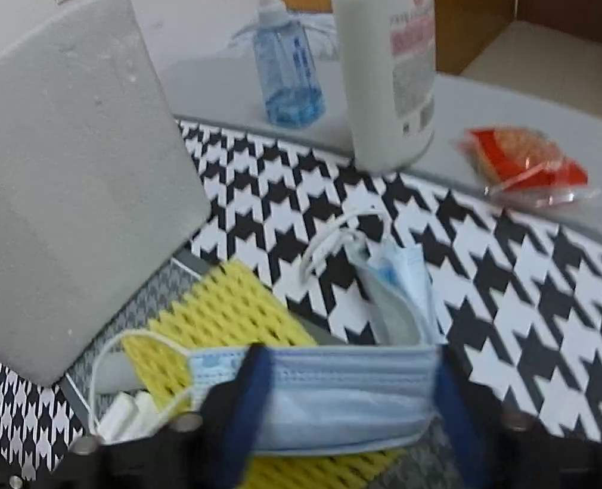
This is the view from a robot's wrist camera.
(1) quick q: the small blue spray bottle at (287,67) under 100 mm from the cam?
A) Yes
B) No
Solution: B) No
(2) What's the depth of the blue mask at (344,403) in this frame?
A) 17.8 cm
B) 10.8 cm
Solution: B) 10.8 cm
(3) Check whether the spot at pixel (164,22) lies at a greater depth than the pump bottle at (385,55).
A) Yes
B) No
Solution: A) Yes
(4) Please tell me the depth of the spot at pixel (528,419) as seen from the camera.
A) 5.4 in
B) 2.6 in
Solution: B) 2.6 in
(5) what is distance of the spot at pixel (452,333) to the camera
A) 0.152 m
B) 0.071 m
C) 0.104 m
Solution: A) 0.152 m
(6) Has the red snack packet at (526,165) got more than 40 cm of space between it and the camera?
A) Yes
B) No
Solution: B) No
